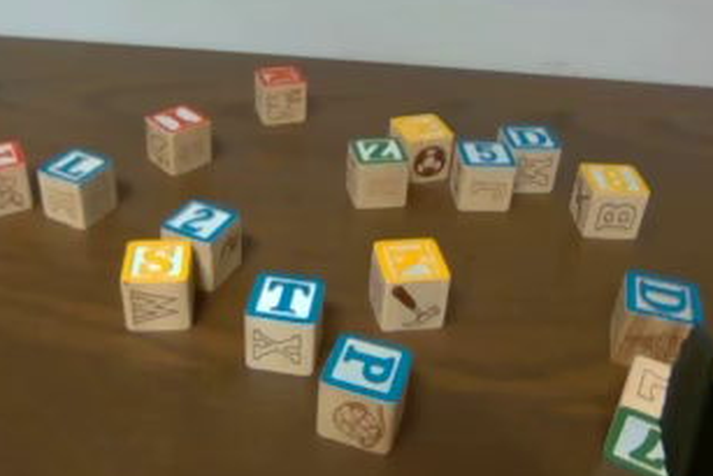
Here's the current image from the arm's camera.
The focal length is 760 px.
- From where the camera stands, is the green-bordered cube near (x=375, y=154) or the paler cube near (x=286, y=296) closer?
= paler cube
- Tell me if the block near (x=365, y=374) is wider than 67 mm.
= No
- Can you estimate how wide the green-bordered cube near (x=375, y=154) actually is? [millimetres] Number only.
= 34
- Can you estimate how wide the paler cube near (x=286, y=296) actually is? [millimetres] Number only.
= 31
- Find the depth of the block near (x=365, y=374). [millimetres] Number only.
= 281
